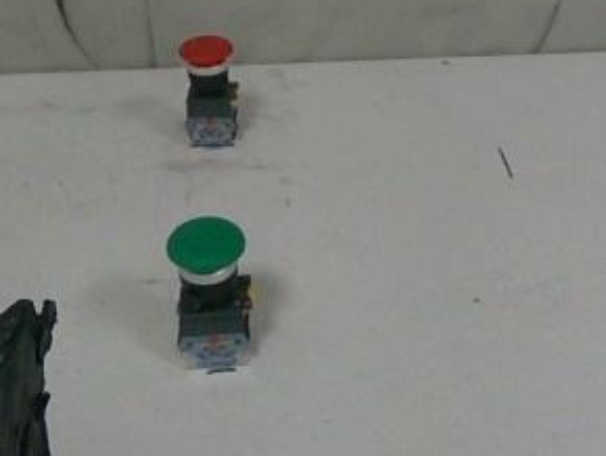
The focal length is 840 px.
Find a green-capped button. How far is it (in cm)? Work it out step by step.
Position in the image: (207, 243)
Opposite edges: (168, 244), (245, 244)
Apparent size = 245 − 168 = 77 px
Real size ≈ 3.7 cm
Depth = focal length × real size / apparent size = 840 × 3.7 / 77 = 40.4 cm
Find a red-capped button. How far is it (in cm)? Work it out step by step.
Position in the image: (203, 53)
Opposite edges: (180, 55), (232, 48)
Apparent size = √((232 − 180)² + (55 − 48)²) = 52 px
Real size ≈ 3.6 cm
Depth = focal length × real size / apparent size = 840 × 3.6 / 52 = 58.2 cm
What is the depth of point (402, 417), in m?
0.403
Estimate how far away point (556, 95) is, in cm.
66.3
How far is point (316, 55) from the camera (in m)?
0.714
